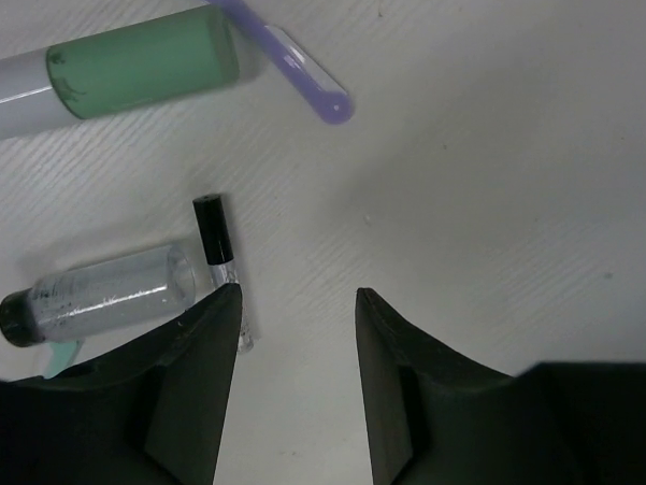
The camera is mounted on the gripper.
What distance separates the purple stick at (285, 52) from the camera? 18.8 cm
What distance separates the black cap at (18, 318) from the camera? 19.7 cm
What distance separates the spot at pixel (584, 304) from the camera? 25.4 cm
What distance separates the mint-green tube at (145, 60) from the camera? 16.1 cm
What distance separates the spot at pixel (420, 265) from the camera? 23.5 cm
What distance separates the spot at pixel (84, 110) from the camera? 16.9 cm
